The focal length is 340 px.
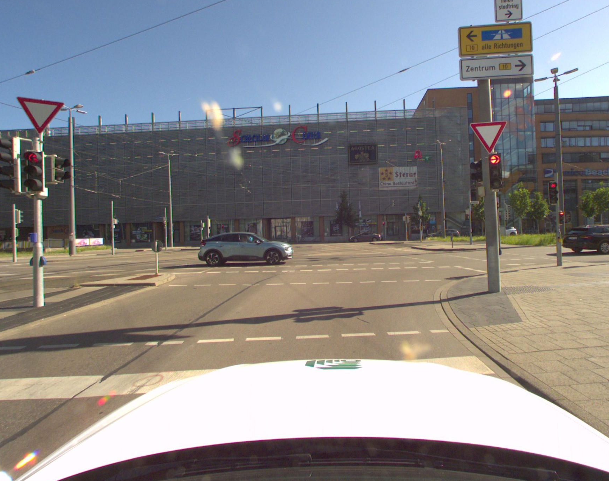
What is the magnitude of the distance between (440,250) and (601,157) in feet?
218

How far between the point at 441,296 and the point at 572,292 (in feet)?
8.73

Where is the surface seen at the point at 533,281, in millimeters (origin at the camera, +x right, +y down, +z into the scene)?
(6157, 1076, 8764)

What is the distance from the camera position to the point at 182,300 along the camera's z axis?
7.86m

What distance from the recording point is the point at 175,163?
65826 mm

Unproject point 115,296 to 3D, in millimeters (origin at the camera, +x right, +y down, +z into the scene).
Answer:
(-4519, 1311, 8623)

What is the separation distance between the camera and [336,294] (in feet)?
27.1

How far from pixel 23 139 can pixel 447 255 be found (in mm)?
17254

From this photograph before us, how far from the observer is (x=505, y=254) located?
1718cm

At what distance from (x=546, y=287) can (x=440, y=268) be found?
503 cm

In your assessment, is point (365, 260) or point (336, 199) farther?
point (336, 199)

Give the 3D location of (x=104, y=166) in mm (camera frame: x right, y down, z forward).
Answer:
(-37989, -14074, 67765)

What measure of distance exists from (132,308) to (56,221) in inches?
2992

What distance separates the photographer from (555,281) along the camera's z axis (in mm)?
8333

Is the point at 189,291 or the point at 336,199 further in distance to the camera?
the point at 336,199

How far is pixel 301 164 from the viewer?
206 feet

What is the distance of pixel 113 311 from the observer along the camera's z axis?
276 inches

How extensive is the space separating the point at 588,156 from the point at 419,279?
7563cm

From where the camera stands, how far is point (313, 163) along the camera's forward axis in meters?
62.6

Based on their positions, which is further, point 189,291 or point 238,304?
point 189,291

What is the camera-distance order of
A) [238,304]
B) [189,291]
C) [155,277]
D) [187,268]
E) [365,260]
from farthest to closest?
[365,260] → [187,268] → [155,277] → [189,291] → [238,304]

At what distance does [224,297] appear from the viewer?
27.2 feet

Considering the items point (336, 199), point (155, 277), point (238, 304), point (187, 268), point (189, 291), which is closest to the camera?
point (238, 304)
